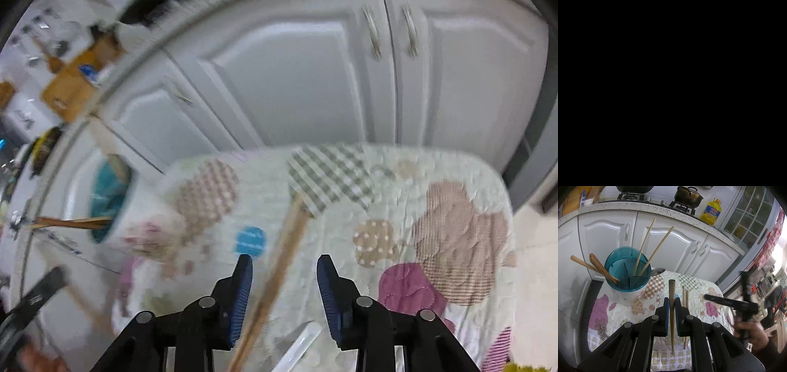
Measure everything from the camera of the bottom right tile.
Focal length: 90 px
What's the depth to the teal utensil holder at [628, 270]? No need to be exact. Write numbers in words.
two hundred thirty-nine millimetres

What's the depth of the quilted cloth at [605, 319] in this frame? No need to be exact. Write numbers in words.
one hundred eighty-seven millimetres

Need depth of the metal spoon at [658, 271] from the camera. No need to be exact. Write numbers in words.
one hundred ninety-eight millimetres

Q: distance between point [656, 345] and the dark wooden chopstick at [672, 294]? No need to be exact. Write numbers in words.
one hundred ninety-two millimetres

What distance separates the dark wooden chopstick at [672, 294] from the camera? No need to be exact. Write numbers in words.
one hundred twelve millimetres

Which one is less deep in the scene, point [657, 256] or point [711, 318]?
point [711, 318]

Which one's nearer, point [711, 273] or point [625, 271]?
point [625, 271]

